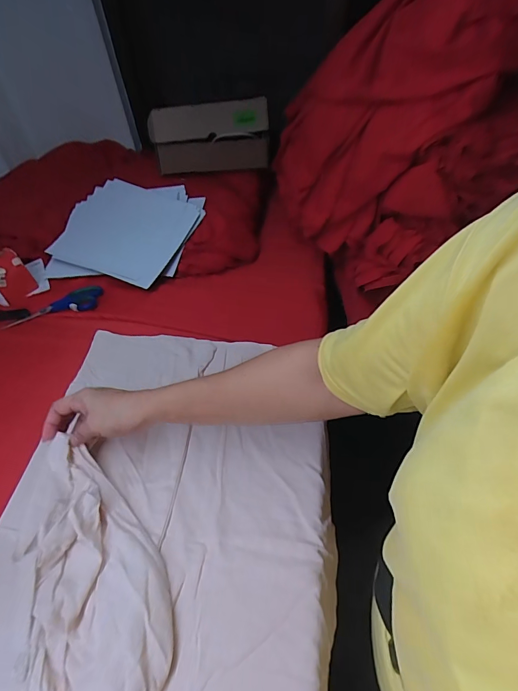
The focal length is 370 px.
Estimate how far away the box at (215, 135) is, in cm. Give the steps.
Edges: (149, 138), (268, 125)
Real size: about 28.7 cm
Size in the image = sqrt((268 - 149)^2 + (138 - 125)^2) = 120 px
Depth = focal length * real size / size in the image = 370 * 28.7 / 120 = 88.5 cm
